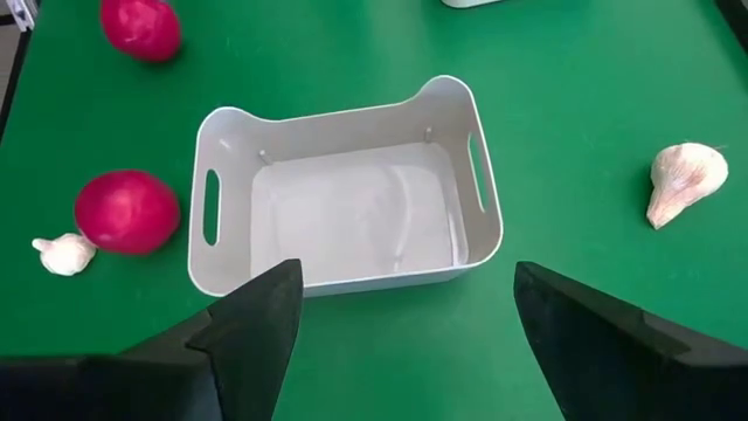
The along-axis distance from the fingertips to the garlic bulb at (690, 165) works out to 17.0 centimeters.
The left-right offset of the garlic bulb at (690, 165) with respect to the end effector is 21.6 centimeters right.
